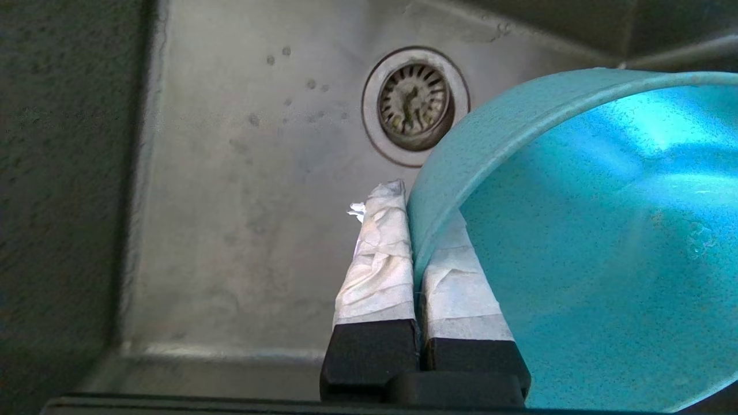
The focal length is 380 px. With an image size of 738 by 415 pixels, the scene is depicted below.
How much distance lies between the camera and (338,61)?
34.4 centimetres

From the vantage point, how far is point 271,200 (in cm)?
34.6

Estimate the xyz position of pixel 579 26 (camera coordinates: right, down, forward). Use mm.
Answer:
(213, -188, 377)

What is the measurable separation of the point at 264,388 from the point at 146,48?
29.4 cm

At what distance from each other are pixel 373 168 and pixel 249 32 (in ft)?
0.532

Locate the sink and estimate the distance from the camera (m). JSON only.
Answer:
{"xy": [231, 202], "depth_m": 0.336}

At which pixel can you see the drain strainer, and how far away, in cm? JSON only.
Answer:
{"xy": [414, 104], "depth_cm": 37.4}

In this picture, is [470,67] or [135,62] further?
[470,67]

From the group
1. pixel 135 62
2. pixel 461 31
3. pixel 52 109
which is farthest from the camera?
pixel 461 31

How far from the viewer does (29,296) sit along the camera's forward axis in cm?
19.1

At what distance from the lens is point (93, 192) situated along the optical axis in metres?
0.244

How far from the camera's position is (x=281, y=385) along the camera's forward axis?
1.095 feet

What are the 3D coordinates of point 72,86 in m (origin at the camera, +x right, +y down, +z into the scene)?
(-0.157, -0.067, 0.196)

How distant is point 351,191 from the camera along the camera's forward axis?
0.367 meters

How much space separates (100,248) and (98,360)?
0.329ft

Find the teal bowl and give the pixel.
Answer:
(576, 260)

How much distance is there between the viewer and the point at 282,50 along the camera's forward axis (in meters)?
0.328

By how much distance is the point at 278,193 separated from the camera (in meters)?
0.347

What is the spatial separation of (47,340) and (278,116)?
0.227m

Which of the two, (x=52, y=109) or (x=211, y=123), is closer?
(x=52, y=109)
